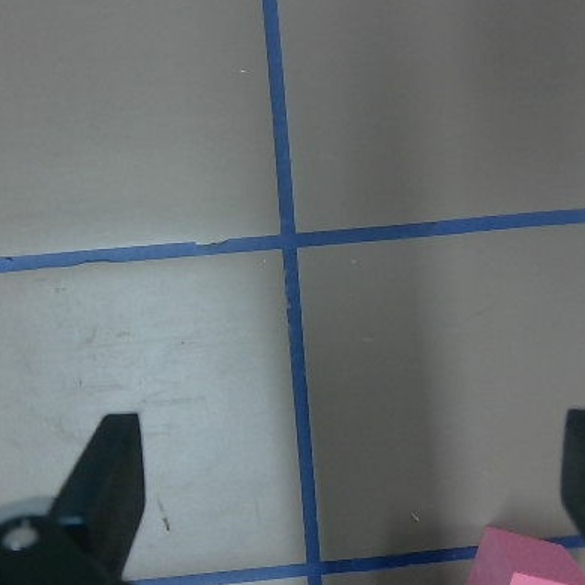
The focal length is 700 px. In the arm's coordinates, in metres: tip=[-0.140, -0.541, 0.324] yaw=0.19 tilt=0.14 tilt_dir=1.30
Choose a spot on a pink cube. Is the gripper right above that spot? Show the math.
Pink cube: pixel (524, 576)
Spot straight below the gripper: (301, 273)
Gap right in the image: about 0.137 m
Gap up in the image: about -0.190 m
Image right, in the arm's axes = (cos(yaw), sin(yaw)) = (cos(0.19), sin(0.19)) = (0.982, 0.189)
Image up, in the arm's axes = (-sin(yaw), cos(yaw)) = (-0.189, 0.982)
Move = gap right * image right + gap up * image up = 0.137 * (0.982, 0.189) + (-0.190) * (-0.189, 0.982) = (0.170, -0.161) m
Goal = tip + move = (-0.140, -0.541) + (0.170, -0.161) = (0.030, -0.702) m
Length of the move = sqrt(0.170^2 + (-0.161)^2) = 0.234 m
Lined up (within 0.02 m)? 0.234 >= 0.02, so no
